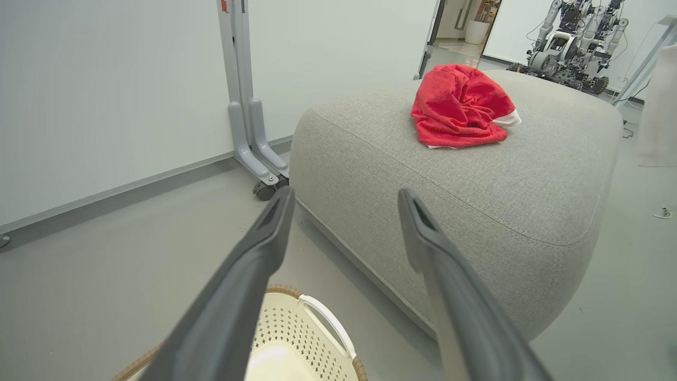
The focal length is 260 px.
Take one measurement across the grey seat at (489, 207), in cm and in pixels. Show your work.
Real size ≈ 52.3 cm
Opposite edges: (290, 160), (598, 233)
Size in the image = √((598 − 290)² + (233 − 160)²) = 317 px
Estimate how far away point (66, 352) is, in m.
0.405
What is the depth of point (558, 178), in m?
0.369
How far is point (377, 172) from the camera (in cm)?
41.5
